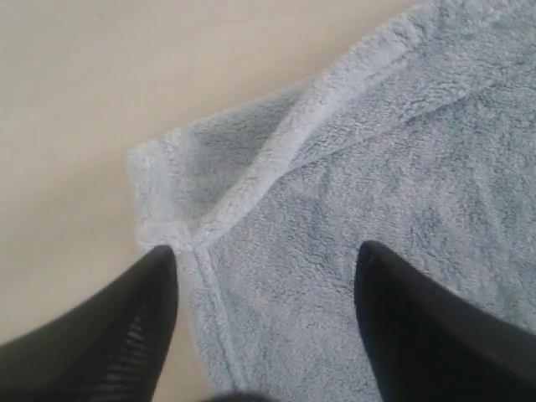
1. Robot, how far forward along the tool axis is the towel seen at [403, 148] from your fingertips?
Approx. 0.111 m.
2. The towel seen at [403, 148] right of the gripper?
Yes.
